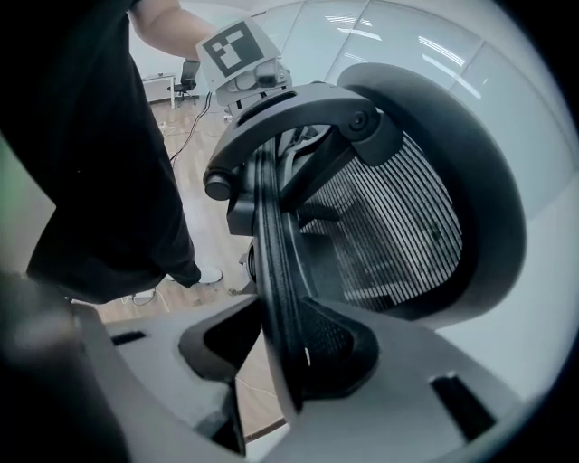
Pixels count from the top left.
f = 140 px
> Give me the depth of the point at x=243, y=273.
Approximately 101.1 cm.
